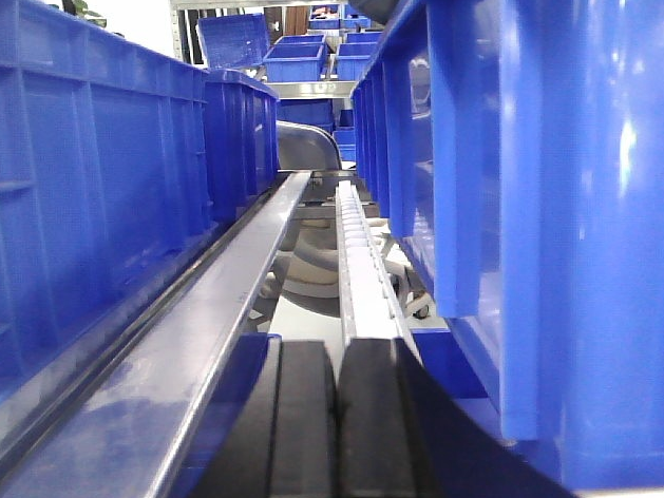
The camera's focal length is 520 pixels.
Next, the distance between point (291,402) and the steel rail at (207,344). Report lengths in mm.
214 mm
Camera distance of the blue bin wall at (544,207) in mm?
153 mm
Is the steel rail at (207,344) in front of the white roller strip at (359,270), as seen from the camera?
Yes
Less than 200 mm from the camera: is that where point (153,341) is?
No
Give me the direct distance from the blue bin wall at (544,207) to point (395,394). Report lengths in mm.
90 mm
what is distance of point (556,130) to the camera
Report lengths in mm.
143 mm
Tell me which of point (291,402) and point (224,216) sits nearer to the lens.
Point (291,402)
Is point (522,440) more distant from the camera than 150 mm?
Yes
